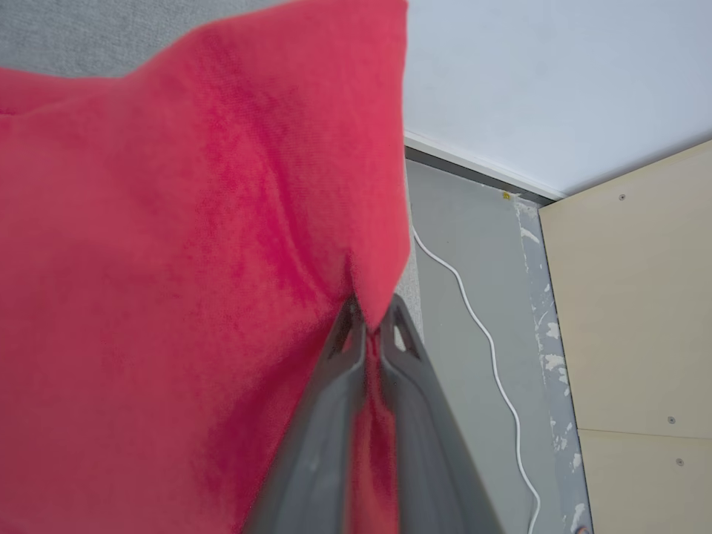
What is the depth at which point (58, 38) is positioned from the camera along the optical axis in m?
0.173

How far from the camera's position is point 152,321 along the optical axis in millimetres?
130

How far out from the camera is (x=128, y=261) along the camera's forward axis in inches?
5.10

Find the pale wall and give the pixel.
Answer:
(578,74)

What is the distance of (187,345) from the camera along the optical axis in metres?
0.129

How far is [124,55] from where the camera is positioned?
0.617 ft

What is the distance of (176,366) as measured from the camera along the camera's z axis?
0.421ft
